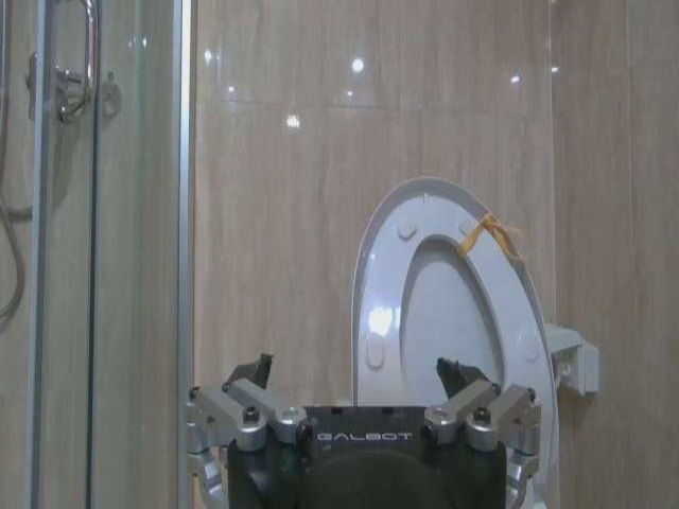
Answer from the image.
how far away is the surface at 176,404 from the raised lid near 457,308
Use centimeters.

71.0 centimetres

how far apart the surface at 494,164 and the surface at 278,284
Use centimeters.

69.2 centimetres

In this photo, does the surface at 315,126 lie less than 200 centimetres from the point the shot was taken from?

yes

